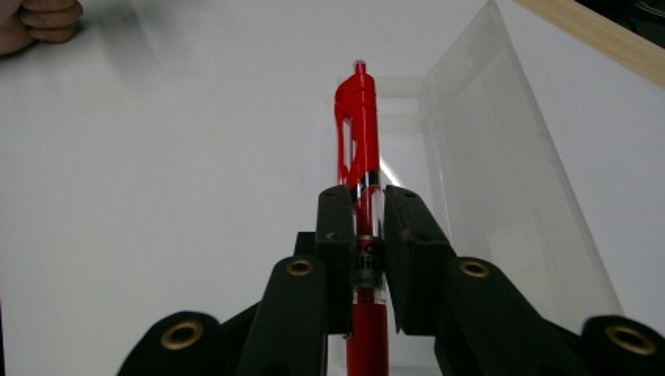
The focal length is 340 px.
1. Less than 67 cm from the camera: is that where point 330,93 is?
Yes
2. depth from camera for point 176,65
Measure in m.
About 0.330 m
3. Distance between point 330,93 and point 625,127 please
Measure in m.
About 0.240 m
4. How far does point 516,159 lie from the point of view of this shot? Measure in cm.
About 17.6 cm
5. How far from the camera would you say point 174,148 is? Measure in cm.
About 27.3 cm
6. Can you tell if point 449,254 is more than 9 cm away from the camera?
No
